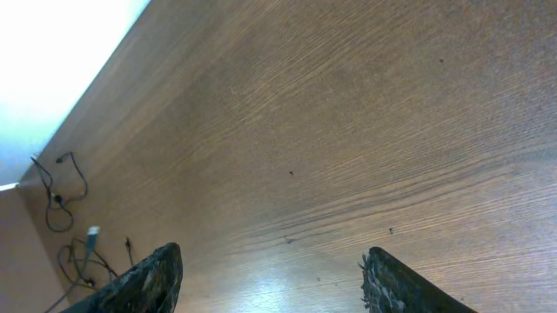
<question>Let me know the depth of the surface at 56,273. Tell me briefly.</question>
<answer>Close to 0.87 m.</answer>
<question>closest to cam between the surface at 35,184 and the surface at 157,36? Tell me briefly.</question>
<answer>The surface at 157,36 is in front.</answer>
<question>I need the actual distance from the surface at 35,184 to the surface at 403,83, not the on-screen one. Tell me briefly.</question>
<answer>The distance is about 1.00 m.</answer>
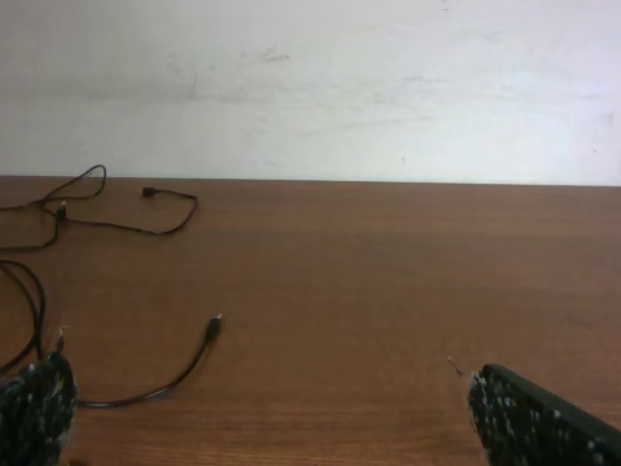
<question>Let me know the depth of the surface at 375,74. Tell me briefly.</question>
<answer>Close to 0.56 m.</answer>
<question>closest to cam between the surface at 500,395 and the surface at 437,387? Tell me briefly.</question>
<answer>The surface at 500,395 is in front.</answer>
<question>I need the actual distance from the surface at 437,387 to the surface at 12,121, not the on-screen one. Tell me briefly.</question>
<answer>The distance is about 0.66 m.</answer>
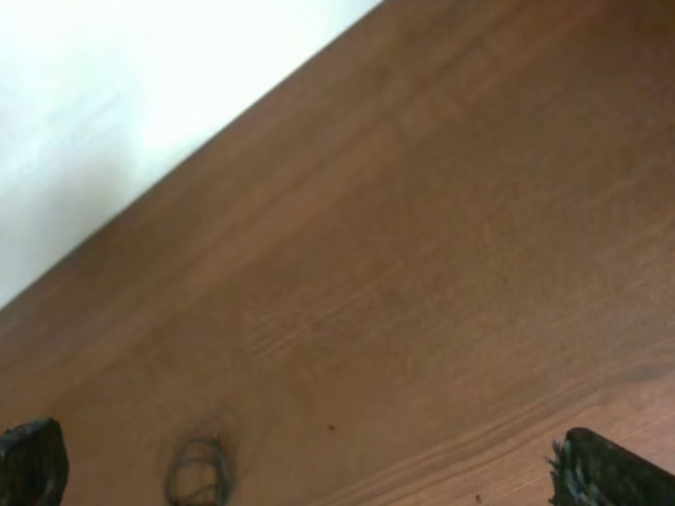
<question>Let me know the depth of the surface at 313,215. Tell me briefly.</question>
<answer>Close to 0.51 m.</answer>
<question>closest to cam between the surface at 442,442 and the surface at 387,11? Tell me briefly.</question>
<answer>The surface at 442,442 is in front.</answer>
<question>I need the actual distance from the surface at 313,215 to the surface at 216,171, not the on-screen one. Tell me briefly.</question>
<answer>The distance is about 0.13 m.</answer>
